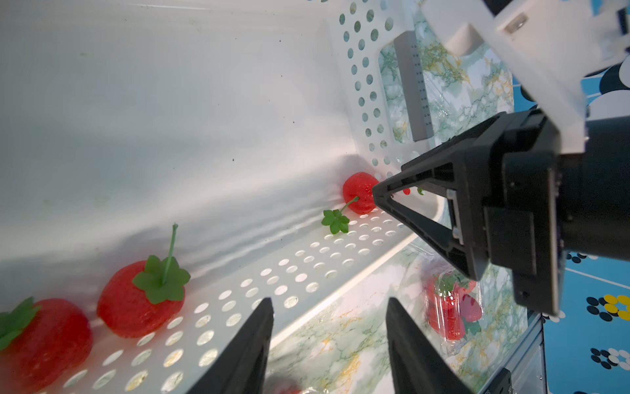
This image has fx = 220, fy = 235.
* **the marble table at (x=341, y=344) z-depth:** 235 mm
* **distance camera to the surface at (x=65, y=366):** 115 mm
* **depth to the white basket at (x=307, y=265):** 167 mm
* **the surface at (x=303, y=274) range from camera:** 158 mm
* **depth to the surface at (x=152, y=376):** 108 mm
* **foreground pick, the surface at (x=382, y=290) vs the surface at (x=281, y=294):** The surface at (x=281, y=294)
